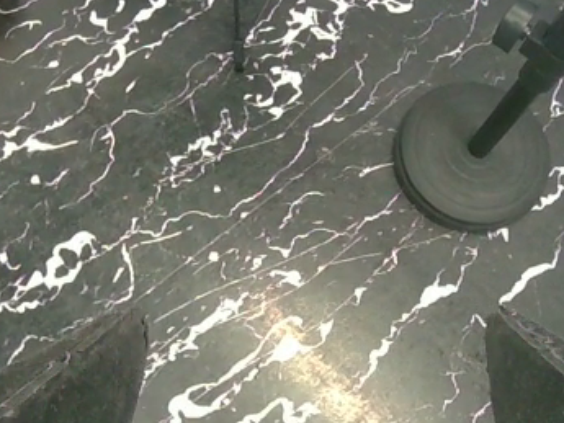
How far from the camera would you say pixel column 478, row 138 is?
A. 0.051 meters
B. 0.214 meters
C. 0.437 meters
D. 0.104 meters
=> C. 0.437 meters
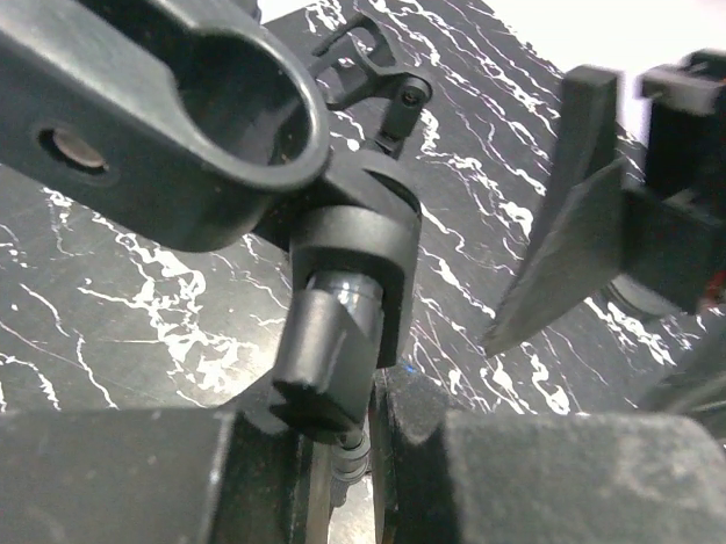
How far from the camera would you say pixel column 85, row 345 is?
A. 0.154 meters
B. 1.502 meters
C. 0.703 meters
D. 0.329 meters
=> D. 0.329 meters
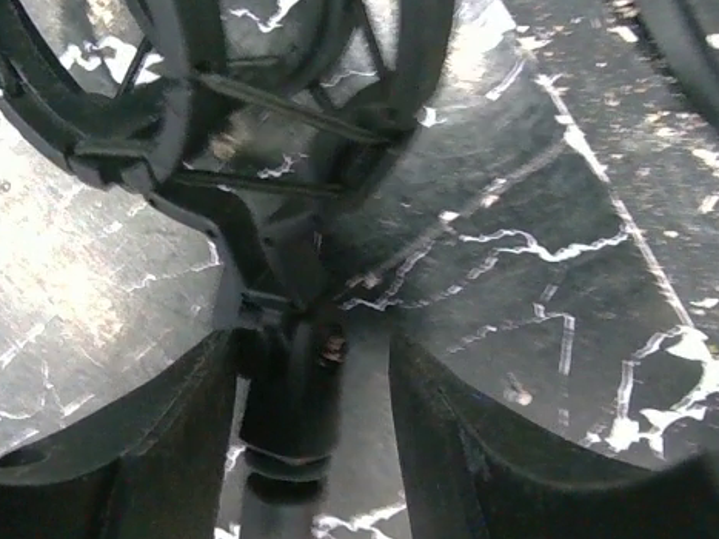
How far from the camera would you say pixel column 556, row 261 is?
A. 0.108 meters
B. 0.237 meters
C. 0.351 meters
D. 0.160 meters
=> D. 0.160 meters
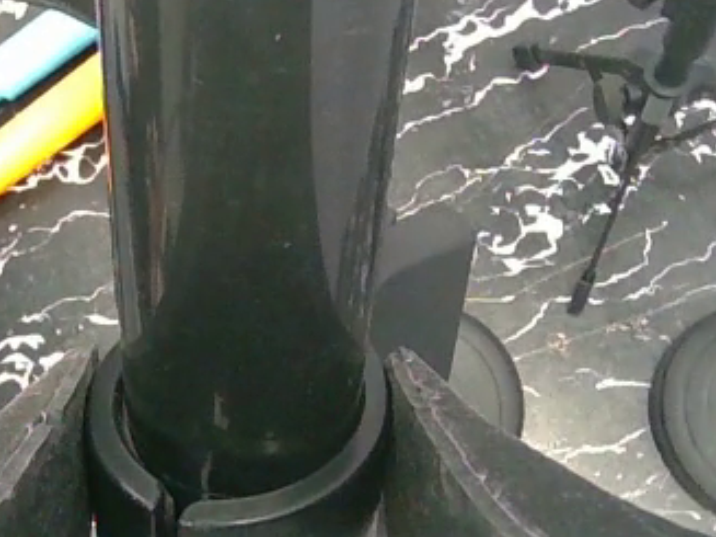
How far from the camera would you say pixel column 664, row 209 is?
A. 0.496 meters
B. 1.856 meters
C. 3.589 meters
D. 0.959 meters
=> A. 0.496 meters
